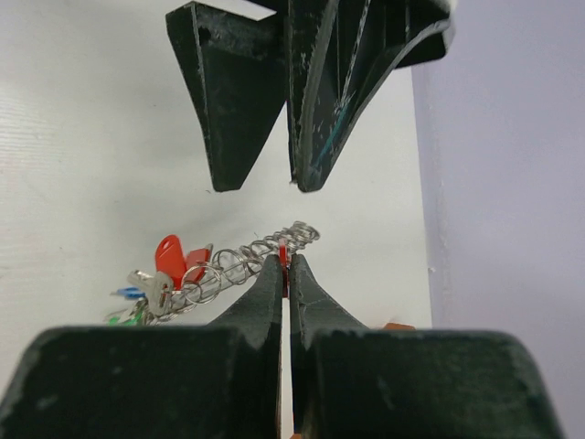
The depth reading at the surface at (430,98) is 68.7 cm.
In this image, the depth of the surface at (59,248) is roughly 29.5 cm.
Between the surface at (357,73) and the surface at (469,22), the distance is 64.1 cm.
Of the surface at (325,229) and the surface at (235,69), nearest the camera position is the surface at (235,69).
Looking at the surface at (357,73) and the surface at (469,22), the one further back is the surface at (469,22).
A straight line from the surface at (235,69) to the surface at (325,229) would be 36.6 cm long.
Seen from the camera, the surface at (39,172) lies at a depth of 29.0 cm.
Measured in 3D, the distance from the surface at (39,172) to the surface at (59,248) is 6.4 cm.
